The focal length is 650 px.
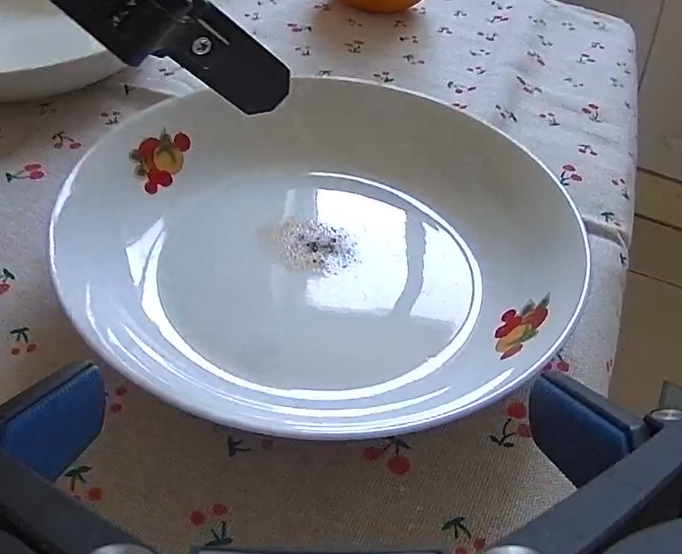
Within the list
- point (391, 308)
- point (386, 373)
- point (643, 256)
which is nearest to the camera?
point (386, 373)

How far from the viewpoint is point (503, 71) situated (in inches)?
14.54

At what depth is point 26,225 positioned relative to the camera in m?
0.24

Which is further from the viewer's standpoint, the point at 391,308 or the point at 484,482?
the point at 391,308

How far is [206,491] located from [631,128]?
305 millimetres

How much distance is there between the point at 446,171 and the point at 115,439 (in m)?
0.16

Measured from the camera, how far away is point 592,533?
0.214ft

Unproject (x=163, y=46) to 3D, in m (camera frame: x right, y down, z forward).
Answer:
(-0.044, -0.057, 0.155)

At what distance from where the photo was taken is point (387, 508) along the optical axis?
17.3 cm

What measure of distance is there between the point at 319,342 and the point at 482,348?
0.168ft

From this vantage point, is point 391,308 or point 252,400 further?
point 391,308

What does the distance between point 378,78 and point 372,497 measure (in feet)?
0.82

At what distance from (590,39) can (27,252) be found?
39.5 cm

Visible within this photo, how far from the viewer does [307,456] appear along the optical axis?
0.18m

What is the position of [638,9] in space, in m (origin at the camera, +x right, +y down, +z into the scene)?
(0.494, -0.427, 0.942)

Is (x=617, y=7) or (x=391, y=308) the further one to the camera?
(x=617, y=7)

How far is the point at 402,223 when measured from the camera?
0.837 feet

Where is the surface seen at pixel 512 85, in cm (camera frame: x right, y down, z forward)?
(9.9, -10.8, 35.8)

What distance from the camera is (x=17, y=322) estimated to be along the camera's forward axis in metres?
0.21

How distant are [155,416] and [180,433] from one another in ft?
0.03

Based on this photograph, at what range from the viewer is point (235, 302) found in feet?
0.72

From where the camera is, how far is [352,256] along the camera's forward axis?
0.787 feet

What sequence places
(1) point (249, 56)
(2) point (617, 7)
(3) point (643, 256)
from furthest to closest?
(3) point (643, 256) → (2) point (617, 7) → (1) point (249, 56)
